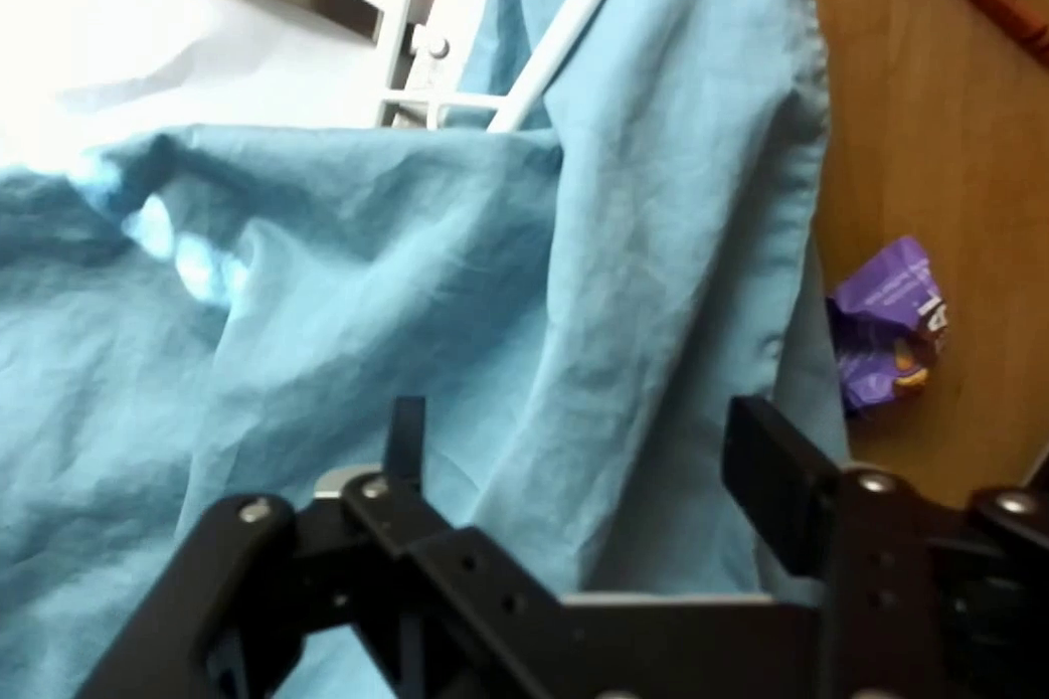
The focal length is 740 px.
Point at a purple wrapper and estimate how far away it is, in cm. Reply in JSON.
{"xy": [886, 305], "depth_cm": 26.1}
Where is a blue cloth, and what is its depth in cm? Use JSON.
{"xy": [117, 340], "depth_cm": 22.2}
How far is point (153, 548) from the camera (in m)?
0.22
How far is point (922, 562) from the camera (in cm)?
9.5
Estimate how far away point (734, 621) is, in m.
0.09
